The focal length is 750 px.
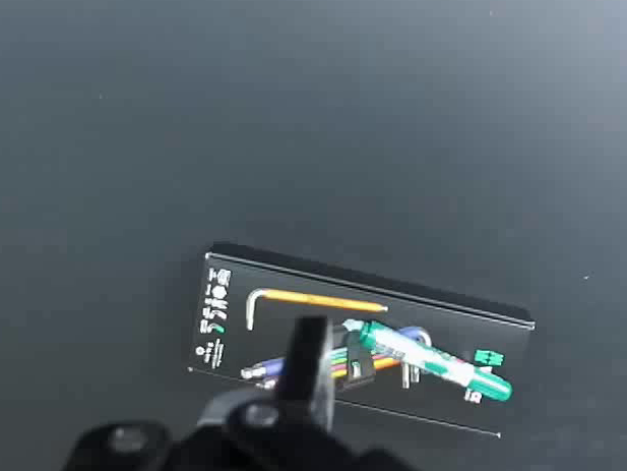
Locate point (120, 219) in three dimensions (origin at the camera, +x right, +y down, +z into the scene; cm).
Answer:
(-14.3, -1.2, 57.9)

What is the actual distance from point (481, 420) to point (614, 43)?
291mm

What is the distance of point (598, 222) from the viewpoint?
53.7 centimetres

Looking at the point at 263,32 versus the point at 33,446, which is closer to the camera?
the point at 263,32

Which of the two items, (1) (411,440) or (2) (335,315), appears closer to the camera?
(2) (335,315)

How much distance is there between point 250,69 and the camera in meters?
0.538

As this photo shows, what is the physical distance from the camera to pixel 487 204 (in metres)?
0.543

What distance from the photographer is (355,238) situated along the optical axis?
56.2 cm

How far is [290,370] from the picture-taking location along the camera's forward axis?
133mm

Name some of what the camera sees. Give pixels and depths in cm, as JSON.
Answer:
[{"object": "dark table", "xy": [148, 142], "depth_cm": 56.1}, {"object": "flat black box", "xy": [443, 326], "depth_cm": 53.7}]

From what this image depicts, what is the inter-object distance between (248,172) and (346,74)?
101 millimetres

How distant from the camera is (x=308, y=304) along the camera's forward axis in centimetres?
54.3

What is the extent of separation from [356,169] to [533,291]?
164 millimetres

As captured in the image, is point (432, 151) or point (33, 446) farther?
point (33, 446)

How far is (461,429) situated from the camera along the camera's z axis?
1.828 feet

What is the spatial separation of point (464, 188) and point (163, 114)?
22.5cm

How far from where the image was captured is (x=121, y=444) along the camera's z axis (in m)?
0.108

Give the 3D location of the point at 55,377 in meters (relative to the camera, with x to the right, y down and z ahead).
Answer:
(-0.204, 0.114, 0.621)
